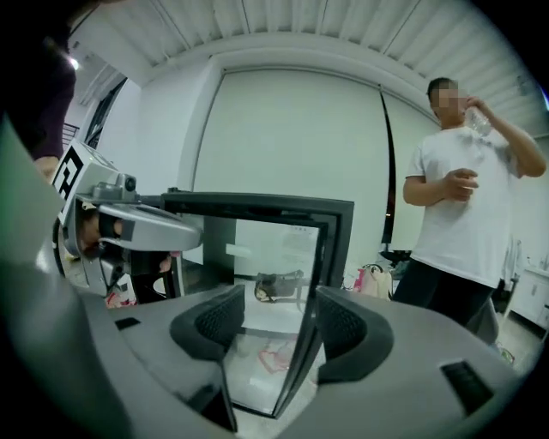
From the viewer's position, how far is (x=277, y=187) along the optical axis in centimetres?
103.1

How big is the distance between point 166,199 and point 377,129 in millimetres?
1734

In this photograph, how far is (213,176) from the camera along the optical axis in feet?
3.308

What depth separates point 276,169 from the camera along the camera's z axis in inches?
40.08

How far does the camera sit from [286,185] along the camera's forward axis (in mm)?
1031

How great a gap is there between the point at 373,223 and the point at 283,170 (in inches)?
38.16

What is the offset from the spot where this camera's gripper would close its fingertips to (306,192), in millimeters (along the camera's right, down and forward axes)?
(258, -284, 934)

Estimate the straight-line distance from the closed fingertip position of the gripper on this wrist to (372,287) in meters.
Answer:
1.117

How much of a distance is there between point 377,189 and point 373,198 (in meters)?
0.107

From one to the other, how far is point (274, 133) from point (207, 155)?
61.6cm

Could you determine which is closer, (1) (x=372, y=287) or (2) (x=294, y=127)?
(1) (x=372, y=287)

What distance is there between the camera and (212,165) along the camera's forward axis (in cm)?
100.2

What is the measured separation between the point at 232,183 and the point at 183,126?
670 millimetres

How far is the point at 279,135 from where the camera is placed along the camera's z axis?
0.995 meters

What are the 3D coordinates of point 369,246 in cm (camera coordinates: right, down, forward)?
(89.6, 25.1, 108.1)

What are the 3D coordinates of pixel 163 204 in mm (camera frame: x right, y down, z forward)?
(-272, -39, 254)

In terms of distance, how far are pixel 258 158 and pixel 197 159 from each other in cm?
55.6

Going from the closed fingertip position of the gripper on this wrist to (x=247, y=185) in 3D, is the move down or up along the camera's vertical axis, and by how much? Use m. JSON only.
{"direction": "up", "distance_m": 0.337}

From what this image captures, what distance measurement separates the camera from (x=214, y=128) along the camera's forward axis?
0.981 meters

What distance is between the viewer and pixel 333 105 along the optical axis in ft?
3.160

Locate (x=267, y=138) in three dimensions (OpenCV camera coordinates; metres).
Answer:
(-0.076, -0.699, 0.995)

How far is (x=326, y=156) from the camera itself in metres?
1.011

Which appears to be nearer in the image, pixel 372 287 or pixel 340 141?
pixel 372 287

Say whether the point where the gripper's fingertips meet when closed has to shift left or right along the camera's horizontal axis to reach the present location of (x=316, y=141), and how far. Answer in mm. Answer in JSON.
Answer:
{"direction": "right", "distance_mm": 353}
